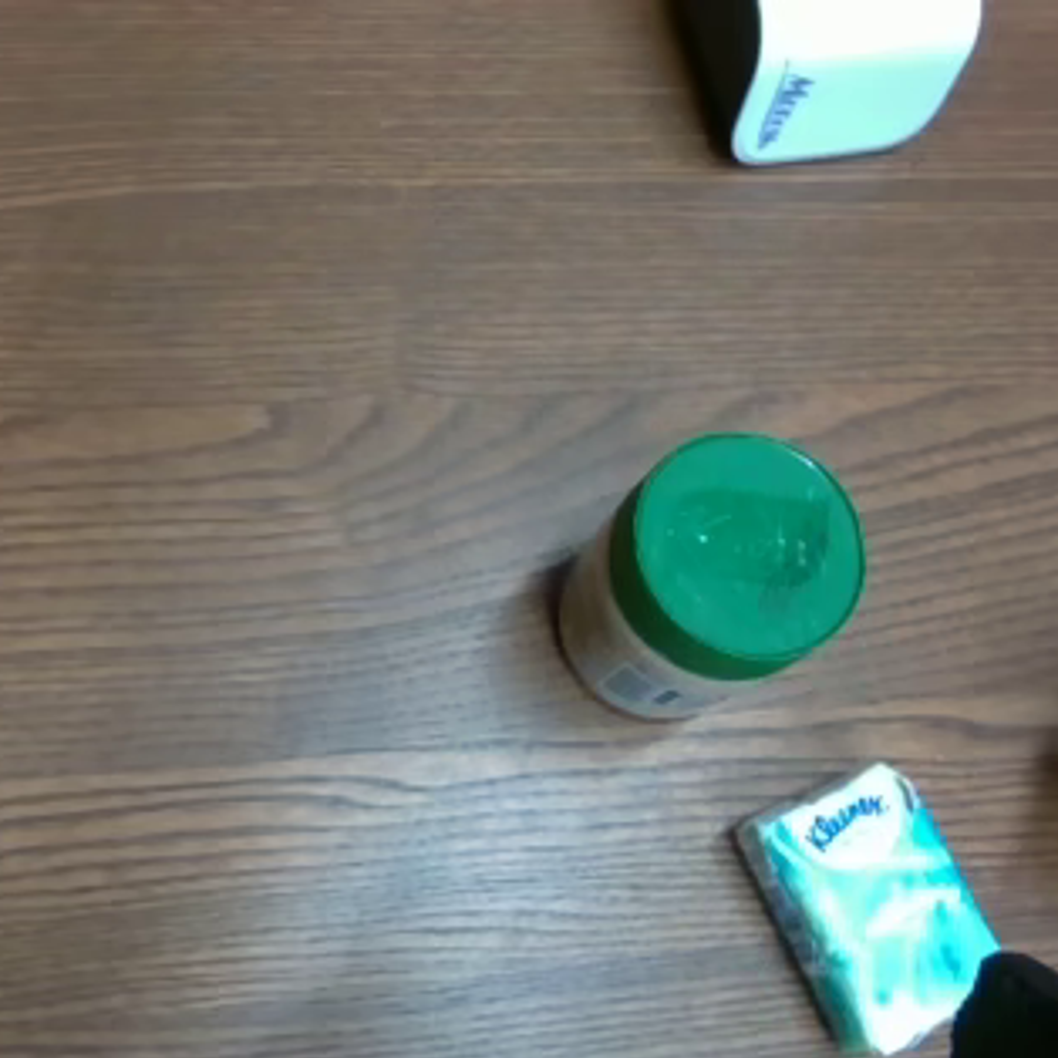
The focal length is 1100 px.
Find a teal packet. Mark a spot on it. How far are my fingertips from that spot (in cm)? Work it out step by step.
Where the fingertips would meet: pixel (426, 997), depth ≈ 9.5 cm
Teal packet: pixel (881, 921), depth ≈ 32.4 cm
Forward = object depth - fingertip depth = 32.4 - 9.5 = 22.9 cm
Right of the fingertips ≈ 13.3 cm
Down from the fingertips ≈ 5.9 cm
Total distance = sqrt(forward^2 + right^2 + down^2) = sqrt(22.9^2 + 13.3^2 + 5.9^2) = 27.1 cm
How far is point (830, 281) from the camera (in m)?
0.42
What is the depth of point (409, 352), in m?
0.39
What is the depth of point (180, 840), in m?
0.33
